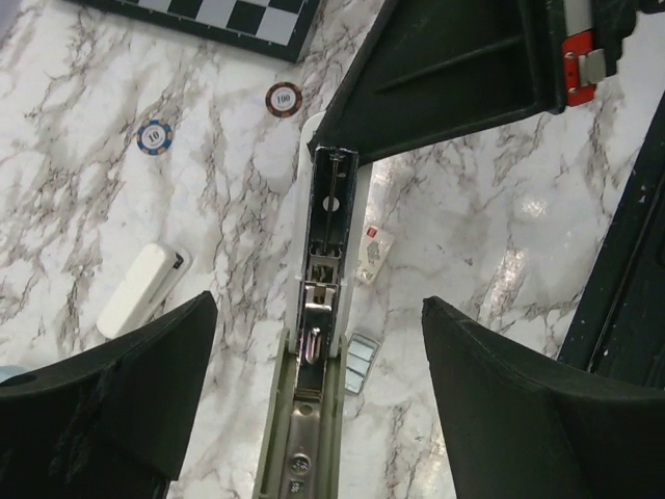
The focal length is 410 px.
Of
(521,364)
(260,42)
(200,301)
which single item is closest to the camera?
(521,364)

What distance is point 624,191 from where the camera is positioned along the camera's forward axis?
390 millimetres

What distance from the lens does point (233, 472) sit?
0.389m

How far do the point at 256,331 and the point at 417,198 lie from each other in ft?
0.683

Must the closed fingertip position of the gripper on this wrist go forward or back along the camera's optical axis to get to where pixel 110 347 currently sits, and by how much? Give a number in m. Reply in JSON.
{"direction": "back", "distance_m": 0.054}

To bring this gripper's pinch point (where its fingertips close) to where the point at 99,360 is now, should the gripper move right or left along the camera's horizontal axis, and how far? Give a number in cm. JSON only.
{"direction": "left", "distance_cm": 4.4}

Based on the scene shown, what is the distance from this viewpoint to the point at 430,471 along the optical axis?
374 millimetres

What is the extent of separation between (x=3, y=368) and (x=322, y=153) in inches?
16.81

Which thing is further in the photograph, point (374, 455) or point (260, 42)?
point (260, 42)

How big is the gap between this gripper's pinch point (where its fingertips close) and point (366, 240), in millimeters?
246

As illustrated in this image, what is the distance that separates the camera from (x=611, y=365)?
0.370 metres

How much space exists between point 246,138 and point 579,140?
338mm

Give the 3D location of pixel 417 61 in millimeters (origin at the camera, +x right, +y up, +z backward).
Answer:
(28, 65, -136)

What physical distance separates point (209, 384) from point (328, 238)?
30.4 cm

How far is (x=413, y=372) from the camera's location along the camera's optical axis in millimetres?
386

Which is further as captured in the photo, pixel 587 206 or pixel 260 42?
pixel 260 42

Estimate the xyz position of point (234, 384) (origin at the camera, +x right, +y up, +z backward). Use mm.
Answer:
(-100, -128, -400)

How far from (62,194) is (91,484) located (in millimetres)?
461

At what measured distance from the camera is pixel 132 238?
429 mm

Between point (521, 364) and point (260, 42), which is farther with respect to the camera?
point (260, 42)

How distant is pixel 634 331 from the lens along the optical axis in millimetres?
371

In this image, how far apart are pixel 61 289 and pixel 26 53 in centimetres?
28.4

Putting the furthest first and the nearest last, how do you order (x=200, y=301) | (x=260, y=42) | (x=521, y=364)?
(x=260, y=42), (x=200, y=301), (x=521, y=364)

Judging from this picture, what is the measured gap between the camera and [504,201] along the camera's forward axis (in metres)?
0.399

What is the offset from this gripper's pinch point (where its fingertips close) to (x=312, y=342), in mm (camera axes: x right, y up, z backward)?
(-2, -14, -3)

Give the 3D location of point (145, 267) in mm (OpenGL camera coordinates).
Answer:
(-174, -12, -373)

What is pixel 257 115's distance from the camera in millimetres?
434
